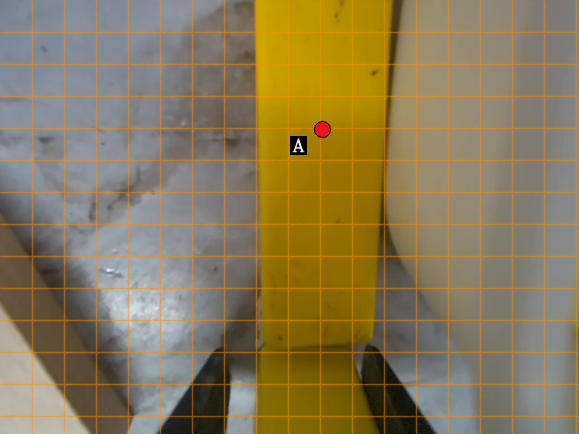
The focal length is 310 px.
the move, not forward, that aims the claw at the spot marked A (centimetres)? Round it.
right: 1 cm / up: 7 cm
